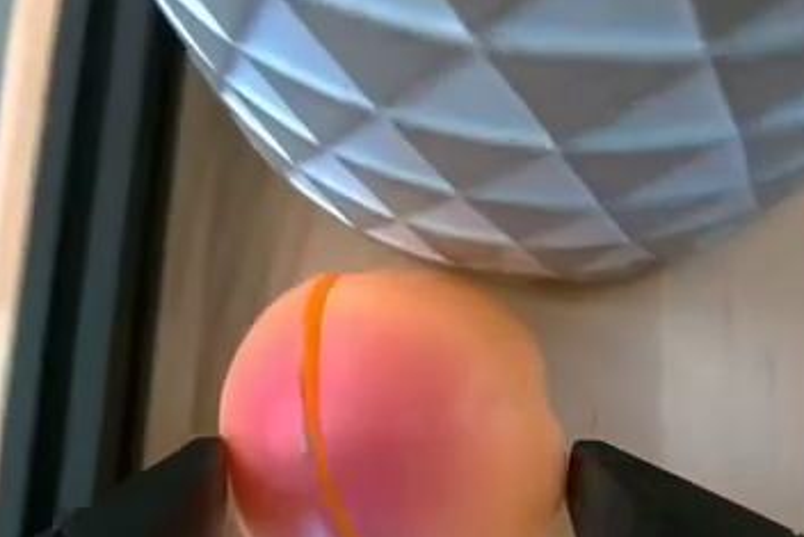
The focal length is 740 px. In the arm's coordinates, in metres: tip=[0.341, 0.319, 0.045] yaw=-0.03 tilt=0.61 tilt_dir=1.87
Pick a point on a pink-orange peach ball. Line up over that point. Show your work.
Pink-orange peach ball: pixel (389, 467)
Going straight down, the gripper lands at: (401, 469)
Error right in the picture ≈ 0.000 m
Error up in the picture ≈ 0.000 m
Picture right, in the arm's axes = (cos(yaw), sin(yaw)) = (cos(-0.03), sin(-0.03)) = (1.000, -0.030)
Picture up, in the arm's axes = (-sin(yaw), cos(yaw)) = (0.030, 1.000)
Move = error right × picture right + error up × picture up = 0.000 × (1.000, -0.030) + 0.000 × (0.030, 1.000) = (0.000, 0.000) m
New position = tip + move = (0.341, 0.319) + (0.000, 0.000) = (0.341, 0.319) m
Distance to move = √(0.000² + 0.000²) = 0.000 m
Already lined up (within 0.02 m)? 0.000 < 0.02, so yes
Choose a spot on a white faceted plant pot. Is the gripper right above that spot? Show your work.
White faceted plant pot: pixel (601, 83)
Going straight down, the gripper lands at: (401, 469)
Error right in the picture ≈ 0.024 m
Error up in the picture ≈ 0.029 m
Picture right, in the arm's axes = (cos(yaw), sin(yaw)) = (cos(-0.03), sin(-0.03)) = (1.000, -0.030)
Picture up, in the arm's axes = (-sin(yaw), cos(yaw)) = (0.030, 1.000)
Move = error right × picture right + error up × picture up = 0.024 × (1.000, -0.030) + 0.029 × (0.030, 1.000) = (0.025, 0.028) m
New position = tip + move = (0.341, 0.319) + (0.025, 0.028) = (0.366, 0.347) m
Distance to move = √(0.025² + 0.028²) = 0.038 m
Lined up (within 0.02 m)? 0.038 ≥ 0.02, so no
